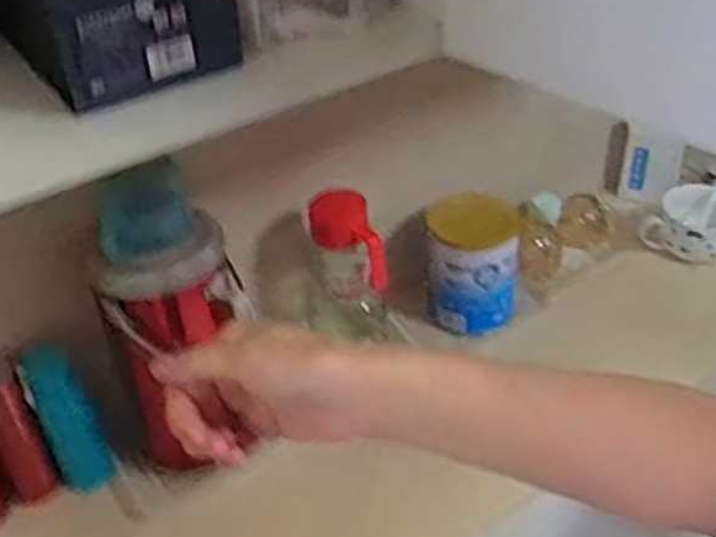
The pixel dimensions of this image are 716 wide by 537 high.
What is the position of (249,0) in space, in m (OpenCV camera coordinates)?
(-0.081, -0.201, 0.634)

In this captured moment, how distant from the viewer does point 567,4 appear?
1.744 feet

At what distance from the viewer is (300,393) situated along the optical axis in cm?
44.0

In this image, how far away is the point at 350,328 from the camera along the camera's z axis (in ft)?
3.65

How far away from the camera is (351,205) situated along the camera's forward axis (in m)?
1.01

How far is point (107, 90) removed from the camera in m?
0.60

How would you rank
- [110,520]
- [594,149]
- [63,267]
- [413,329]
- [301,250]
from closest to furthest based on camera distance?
1. [63,267]
2. [110,520]
3. [301,250]
4. [413,329]
5. [594,149]

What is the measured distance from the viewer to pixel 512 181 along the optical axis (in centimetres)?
157.4

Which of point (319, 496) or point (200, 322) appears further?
point (319, 496)

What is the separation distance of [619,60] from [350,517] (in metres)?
0.67

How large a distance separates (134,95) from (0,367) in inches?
17.17

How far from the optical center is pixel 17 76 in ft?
2.12

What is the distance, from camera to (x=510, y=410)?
45.6 cm

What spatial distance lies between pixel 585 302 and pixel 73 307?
76.0 cm

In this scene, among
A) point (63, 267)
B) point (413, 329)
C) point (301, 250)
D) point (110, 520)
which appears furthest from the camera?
point (413, 329)

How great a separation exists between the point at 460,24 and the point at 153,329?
17.86 inches

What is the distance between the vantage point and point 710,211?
4.249 ft

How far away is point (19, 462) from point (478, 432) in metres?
0.70

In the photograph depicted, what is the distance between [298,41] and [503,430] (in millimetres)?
368

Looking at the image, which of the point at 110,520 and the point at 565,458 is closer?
the point at 565,458

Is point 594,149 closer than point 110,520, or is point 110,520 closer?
point 110,520

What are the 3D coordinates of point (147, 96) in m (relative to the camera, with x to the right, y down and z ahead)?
(-0.154, -0.125, 0.616)

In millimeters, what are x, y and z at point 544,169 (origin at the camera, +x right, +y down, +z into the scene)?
(328, -175, 1492)
